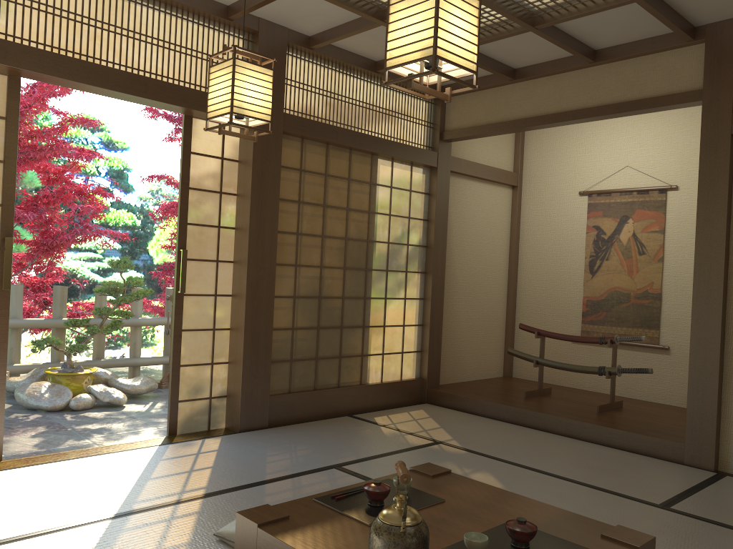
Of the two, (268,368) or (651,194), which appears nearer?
(268,368)

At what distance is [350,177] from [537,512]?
140 inches

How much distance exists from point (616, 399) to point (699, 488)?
2.12 meters

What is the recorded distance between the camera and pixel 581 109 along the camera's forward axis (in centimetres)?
498

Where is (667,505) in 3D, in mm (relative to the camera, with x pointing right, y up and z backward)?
(1640, -1262, -3459)

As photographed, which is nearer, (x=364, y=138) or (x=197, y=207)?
(x=197, y=207)

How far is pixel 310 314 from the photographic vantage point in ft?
16.7

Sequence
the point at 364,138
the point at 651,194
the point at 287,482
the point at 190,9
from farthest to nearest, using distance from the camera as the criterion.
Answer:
the point at 651,194
the point at 364,138
the point at 190,9
the point at 287,482

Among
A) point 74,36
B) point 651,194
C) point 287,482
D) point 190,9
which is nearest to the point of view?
point 287,482

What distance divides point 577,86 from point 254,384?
343cm

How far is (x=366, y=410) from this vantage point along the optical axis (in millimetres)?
5507

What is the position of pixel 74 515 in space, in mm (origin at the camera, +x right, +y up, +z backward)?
(-1346, -1112, -2922)

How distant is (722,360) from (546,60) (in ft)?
8.72

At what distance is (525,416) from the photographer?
522 cm

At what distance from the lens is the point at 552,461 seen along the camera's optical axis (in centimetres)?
421

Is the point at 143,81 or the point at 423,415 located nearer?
the point at 143,81

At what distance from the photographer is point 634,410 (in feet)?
17.8

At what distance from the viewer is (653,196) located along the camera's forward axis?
19.4ft

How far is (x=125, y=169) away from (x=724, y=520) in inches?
374

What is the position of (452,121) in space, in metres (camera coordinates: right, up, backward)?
(0.81, 1.44, -5.96)

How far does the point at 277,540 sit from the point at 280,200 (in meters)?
3.22

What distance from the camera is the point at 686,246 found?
570 cm

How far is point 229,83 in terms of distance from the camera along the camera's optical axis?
2.81 metres
